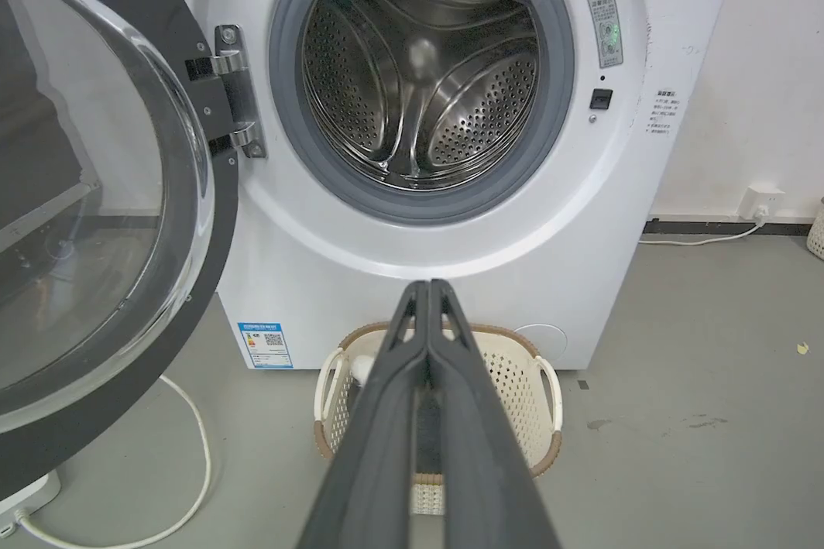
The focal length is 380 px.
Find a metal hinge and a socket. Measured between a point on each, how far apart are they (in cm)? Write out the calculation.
Metal hinge: at (230, 63), depth: about 38.8 cm
Socket: at (763, 194), depth: about 103.0 cm
Difference across the image: about 113.7 cm
Depth difference = 103.0 - 38.8 = 64.2 cm
Distance = sqrt(difference across the image^2 + depth difference^2) = sqrt(113.7^2 + 64.2^2) = 130.6 cm
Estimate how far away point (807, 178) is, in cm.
103.9
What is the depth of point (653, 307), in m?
0.872
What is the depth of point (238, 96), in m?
0.414
